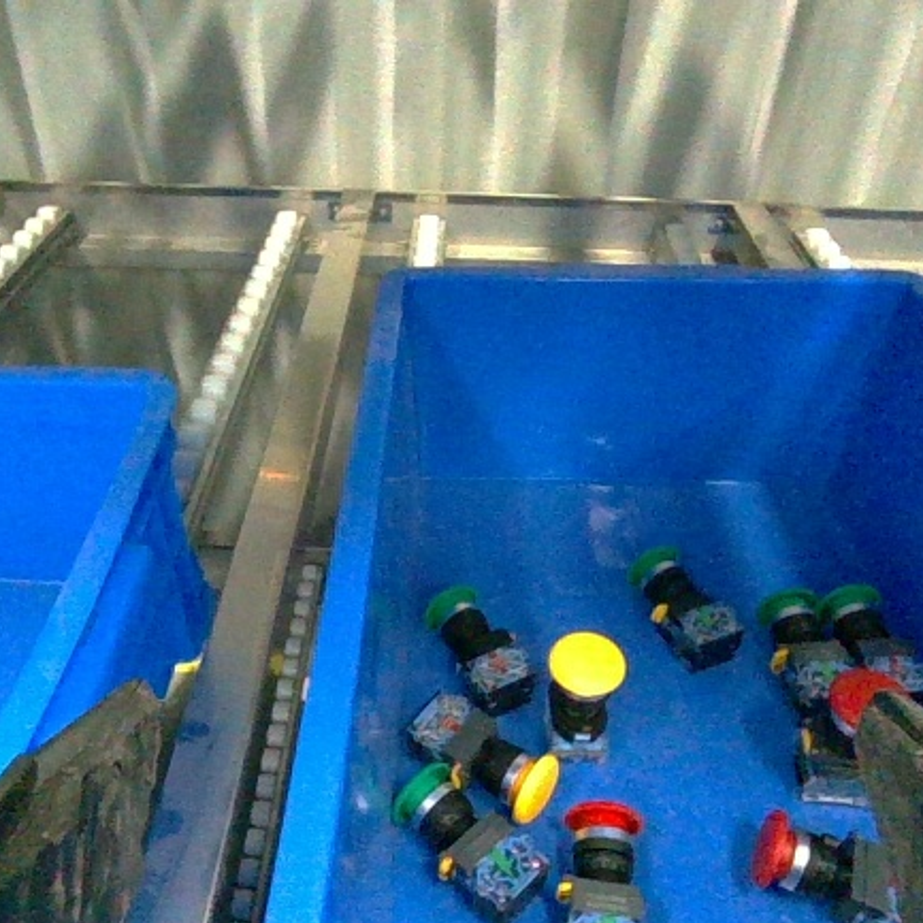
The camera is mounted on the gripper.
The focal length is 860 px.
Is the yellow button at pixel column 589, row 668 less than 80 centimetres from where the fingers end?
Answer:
Yes
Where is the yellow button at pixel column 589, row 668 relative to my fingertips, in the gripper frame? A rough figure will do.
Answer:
Right 8 centimetres, down 23 centimetres, forward 28 centimetres
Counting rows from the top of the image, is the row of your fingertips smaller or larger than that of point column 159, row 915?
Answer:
Smaller
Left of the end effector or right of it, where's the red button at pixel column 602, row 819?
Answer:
Right
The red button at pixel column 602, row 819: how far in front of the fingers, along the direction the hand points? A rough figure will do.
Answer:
21 centimetres
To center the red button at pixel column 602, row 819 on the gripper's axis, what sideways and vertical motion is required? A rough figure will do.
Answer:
Right 8 centimetres, down 27 centimetres
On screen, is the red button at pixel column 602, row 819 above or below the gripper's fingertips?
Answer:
Below
